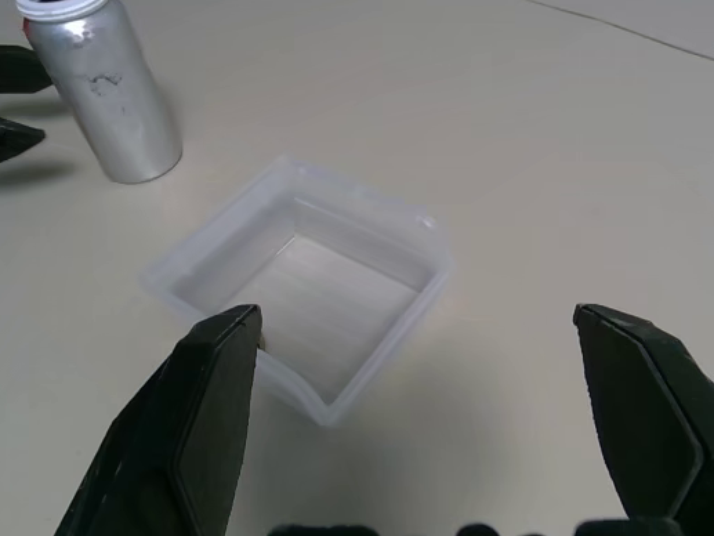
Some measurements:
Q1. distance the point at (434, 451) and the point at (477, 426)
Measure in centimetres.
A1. 2.1

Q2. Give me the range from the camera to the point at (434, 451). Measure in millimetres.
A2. 214

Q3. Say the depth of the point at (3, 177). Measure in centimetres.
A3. 38.4

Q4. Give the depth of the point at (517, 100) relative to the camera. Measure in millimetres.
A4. 380

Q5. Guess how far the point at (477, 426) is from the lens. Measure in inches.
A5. 8.6

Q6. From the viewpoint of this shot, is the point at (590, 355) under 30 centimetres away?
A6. Yes.

